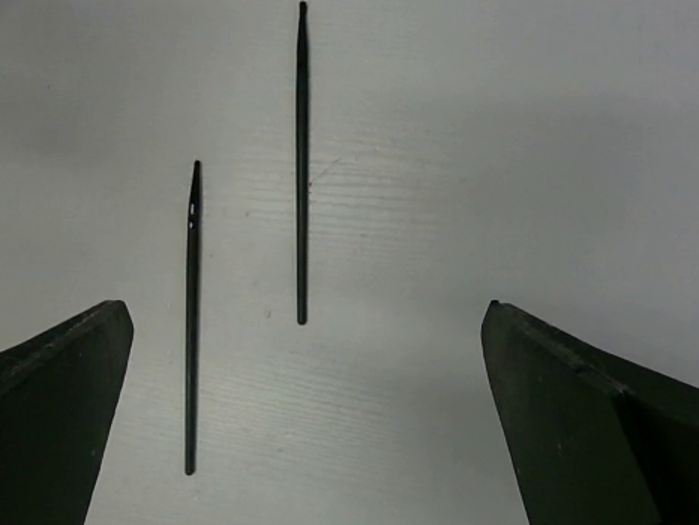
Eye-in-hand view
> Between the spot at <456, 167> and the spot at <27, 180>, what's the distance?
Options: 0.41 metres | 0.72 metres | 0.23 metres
0.23 metres
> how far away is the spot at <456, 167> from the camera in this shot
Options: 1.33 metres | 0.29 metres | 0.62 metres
0.29 metres
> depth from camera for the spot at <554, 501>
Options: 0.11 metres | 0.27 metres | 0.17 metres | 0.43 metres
0.11 metres
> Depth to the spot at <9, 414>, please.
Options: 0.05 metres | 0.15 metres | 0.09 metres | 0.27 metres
0.09 metres
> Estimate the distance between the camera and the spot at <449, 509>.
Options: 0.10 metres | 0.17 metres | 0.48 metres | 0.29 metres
0.29 metres
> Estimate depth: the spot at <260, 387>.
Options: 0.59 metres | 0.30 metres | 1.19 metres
0.30 metres
